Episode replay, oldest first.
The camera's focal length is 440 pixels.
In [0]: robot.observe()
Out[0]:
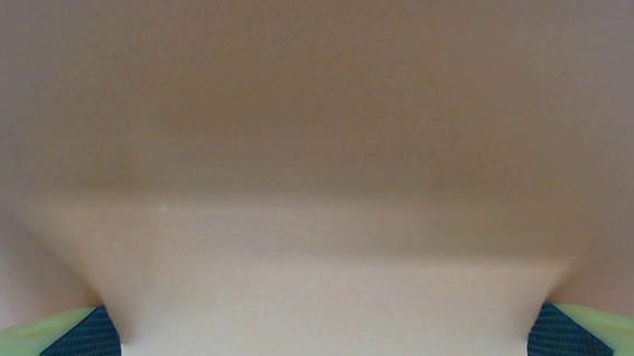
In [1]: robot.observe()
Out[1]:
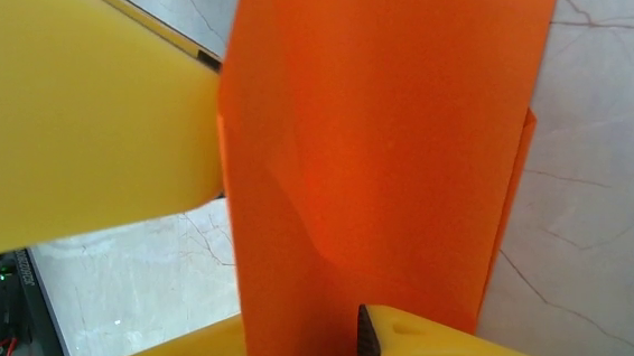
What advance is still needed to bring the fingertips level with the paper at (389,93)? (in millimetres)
~28 mm
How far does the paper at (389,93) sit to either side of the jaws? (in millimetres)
15 mm to the right
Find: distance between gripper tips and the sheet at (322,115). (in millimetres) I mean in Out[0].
~50 mm
